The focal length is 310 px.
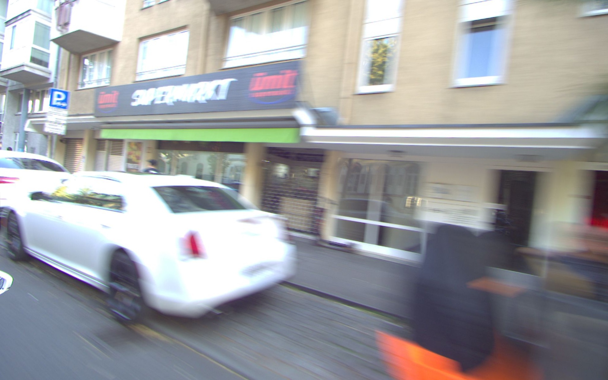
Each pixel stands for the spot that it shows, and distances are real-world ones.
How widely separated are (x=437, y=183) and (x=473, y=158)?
2.70 feet

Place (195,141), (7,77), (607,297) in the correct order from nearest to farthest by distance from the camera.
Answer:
(607,297), (195,141), (7,77)

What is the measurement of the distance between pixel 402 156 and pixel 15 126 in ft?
82.9

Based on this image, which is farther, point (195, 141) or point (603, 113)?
point (195, 141)

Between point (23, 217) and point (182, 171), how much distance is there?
8427mm

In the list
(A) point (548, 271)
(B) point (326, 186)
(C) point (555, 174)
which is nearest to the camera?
(A) point (548, 271)

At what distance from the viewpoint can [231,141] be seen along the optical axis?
26.8ft

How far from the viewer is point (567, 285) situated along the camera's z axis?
2.32 metres

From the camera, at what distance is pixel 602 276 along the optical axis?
2.27m

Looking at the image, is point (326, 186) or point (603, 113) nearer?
point (603, 113)

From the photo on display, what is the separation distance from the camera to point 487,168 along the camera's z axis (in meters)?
6.16

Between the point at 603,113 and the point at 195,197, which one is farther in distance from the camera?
the point at 195,197

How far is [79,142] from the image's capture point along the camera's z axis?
51.3ft

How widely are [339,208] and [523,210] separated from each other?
7.22 m

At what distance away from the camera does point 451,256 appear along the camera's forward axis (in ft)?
7.28

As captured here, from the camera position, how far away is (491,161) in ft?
20.1

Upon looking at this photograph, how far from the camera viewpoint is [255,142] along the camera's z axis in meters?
7.76

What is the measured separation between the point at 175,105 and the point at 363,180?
19.3 feet

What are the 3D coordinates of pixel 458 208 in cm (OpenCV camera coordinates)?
(314, 20, 642)

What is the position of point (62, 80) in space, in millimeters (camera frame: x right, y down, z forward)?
(-12383, -5791, 15904)

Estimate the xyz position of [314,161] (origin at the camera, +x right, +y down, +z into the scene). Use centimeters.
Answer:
(31, -117, 1015)

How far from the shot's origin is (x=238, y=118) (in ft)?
26.4

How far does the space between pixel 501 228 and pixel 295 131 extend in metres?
8.65
